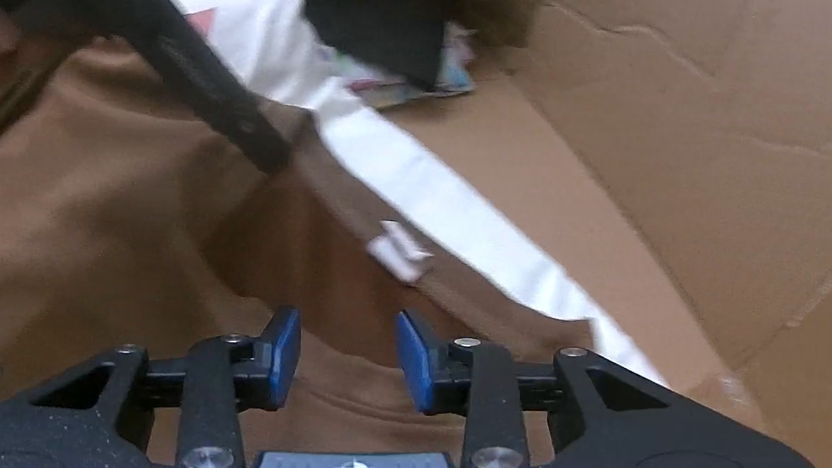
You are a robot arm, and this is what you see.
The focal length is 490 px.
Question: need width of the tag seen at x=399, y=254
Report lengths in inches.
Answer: Approx. 1.0 in.

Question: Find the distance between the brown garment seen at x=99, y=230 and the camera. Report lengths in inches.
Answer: Approx. 8.1 in.

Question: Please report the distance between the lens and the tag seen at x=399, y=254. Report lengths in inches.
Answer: Approx. 8.3 in.

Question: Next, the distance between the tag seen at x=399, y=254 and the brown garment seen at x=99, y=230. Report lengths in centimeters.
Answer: Approx. 13.8 cm.

